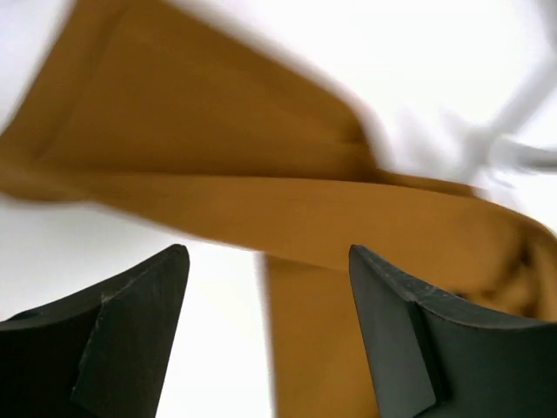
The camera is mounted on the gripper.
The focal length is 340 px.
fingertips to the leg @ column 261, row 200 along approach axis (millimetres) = 107
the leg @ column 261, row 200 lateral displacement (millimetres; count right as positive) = -10
